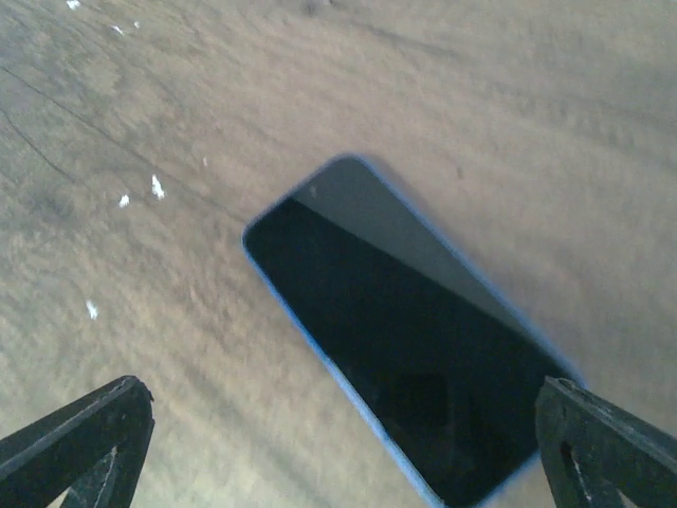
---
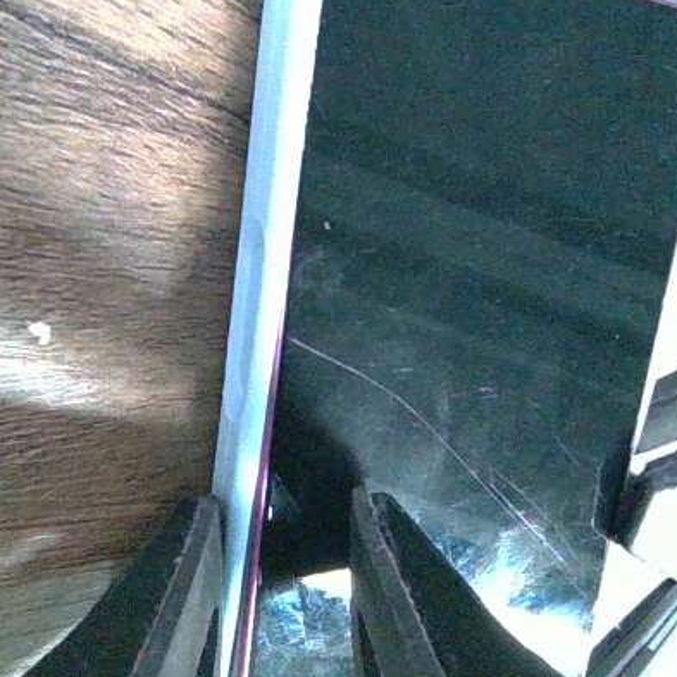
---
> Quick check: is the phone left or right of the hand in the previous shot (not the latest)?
Right.
